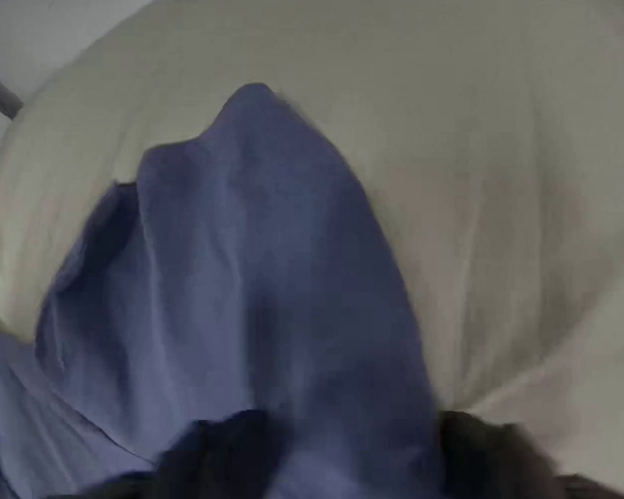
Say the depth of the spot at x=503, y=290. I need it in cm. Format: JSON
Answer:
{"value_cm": 8.6}
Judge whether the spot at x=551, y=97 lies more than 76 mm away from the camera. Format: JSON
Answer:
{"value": true}
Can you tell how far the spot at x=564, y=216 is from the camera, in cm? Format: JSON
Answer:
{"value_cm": 8.5}
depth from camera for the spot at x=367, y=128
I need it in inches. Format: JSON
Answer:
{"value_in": 4.8}
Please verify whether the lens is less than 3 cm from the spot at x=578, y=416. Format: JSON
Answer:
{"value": false}
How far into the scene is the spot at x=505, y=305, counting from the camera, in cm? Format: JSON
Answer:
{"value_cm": 8.4}
